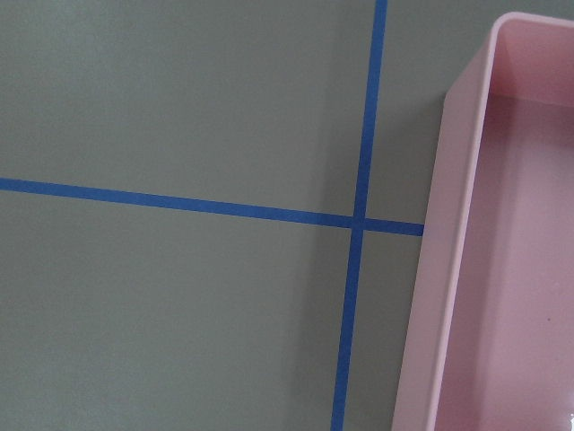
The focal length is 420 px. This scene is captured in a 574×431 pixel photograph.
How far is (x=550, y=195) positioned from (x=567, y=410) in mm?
174

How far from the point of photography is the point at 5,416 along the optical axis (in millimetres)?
346

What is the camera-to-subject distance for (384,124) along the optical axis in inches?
13.57

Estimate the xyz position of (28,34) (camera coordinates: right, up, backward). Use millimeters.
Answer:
(-222, 157, -355)

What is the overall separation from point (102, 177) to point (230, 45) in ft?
0.504

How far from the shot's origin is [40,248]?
34.9cm

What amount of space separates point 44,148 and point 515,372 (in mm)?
429

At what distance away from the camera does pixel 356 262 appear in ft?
1.124

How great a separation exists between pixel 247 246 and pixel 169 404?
0.144m

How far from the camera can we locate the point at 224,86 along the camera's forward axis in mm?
349

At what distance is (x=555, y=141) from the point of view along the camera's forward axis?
34.0 centimetres

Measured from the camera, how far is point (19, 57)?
354 millimetres

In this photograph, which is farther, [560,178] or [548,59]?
[560,178]

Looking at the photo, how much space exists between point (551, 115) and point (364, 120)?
6.00 inches

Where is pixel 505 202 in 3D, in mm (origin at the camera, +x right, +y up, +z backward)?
(177, 13, -339)

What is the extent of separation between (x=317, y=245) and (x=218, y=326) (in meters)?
0.105

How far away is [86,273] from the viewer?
34.8 cm

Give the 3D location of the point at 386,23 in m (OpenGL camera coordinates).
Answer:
(0.082, 0.162, -0.347)

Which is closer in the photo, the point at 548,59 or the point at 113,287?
the point at 548,59

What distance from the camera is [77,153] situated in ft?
1.150
